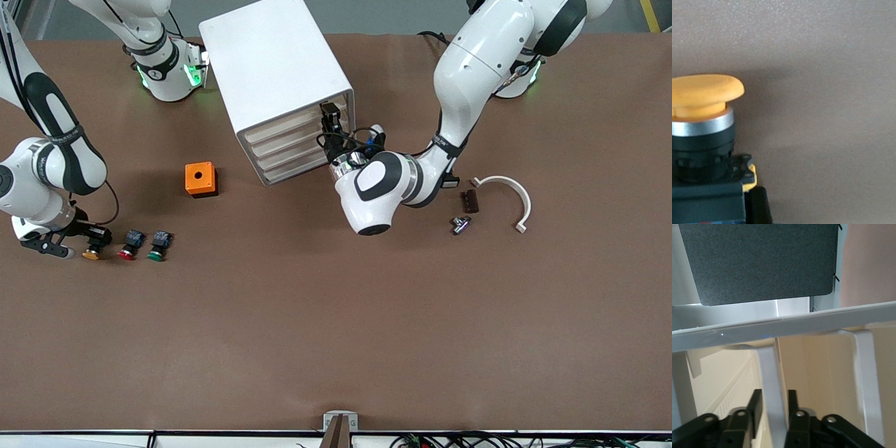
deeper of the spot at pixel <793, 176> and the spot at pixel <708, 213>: spot at pixel <793, 176>
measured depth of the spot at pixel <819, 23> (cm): 14.9
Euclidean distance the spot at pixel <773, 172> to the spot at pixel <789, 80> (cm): 4.4
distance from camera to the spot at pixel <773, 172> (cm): 16.1
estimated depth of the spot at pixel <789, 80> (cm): 15.3
